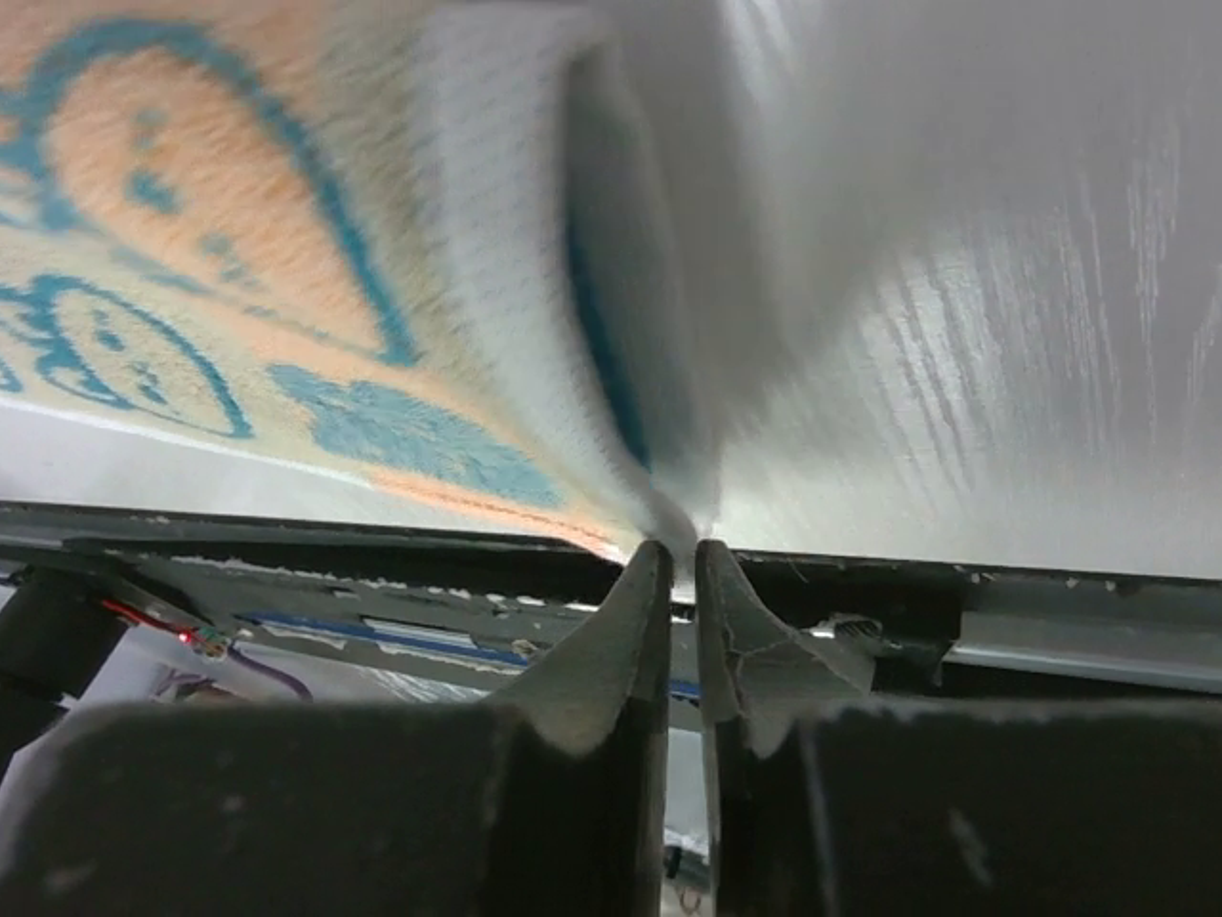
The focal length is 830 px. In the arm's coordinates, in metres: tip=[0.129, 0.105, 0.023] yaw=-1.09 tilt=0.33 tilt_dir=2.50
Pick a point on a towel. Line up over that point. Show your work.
Towel: pixel (275, 228)
Where the gripper would land: (709, 477)
Gap right in the picture ≈ -0.062 m
Gap up in the picture ≈ 0.054 m
Picture right, in the arm's axes = (cos(yaw), sin(yaw)) = (cos(-1.09), sin(-1.09)) = (0.462, -0.887)
Picture up, in the arm's axes = (-sin(yaw), cos(yaw)) = (0.887, 0.462)
Move = gap right · picture right + gap up · picture up = -0.062 · (0.462, -0.887) + 0.054 · (0.887, 0.462) = (0.019, 0.080) m
New position = tip + move = (0.129, 0.105) + (0.019, 0.080) = (0.148, 0.185) m
Length of the move = √(0.019² + 0.080²) = 0.082 m
Lined up before the move (within 0.02 m)? 0.082 ≥ 0.02, so no
